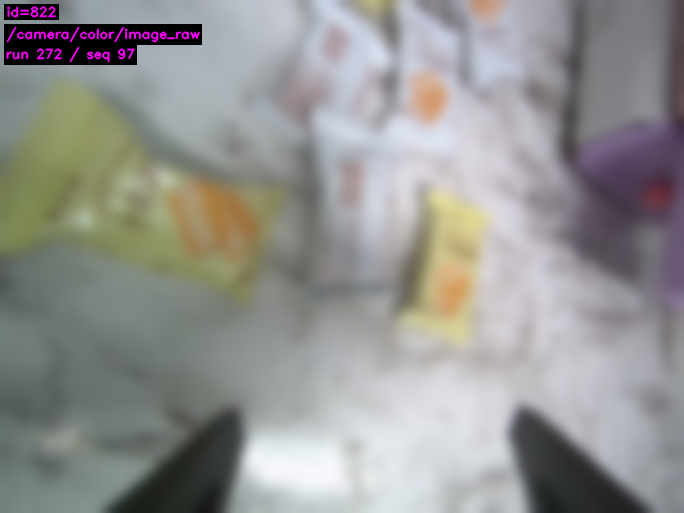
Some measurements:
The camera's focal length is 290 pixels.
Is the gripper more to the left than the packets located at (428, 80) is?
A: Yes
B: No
A
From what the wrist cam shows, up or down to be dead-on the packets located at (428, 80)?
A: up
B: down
A
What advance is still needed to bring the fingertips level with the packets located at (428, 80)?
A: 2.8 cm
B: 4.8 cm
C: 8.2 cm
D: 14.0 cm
D
